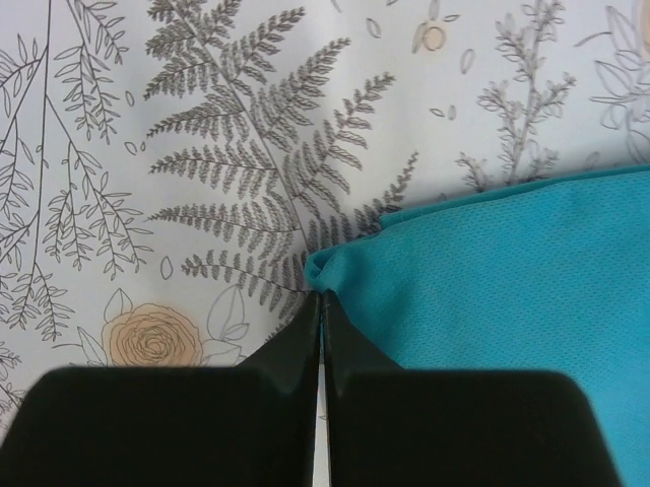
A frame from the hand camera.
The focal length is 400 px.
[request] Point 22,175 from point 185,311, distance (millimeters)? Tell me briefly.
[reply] ~77 mm
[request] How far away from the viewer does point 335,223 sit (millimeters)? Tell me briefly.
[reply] Its depth is about 153 mm.
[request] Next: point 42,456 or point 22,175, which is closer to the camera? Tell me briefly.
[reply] Point 42,456, I think.
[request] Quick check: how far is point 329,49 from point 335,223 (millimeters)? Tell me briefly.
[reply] Approximately 61 mm.
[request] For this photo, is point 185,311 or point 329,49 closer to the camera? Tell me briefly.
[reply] Looks like point 329,49.
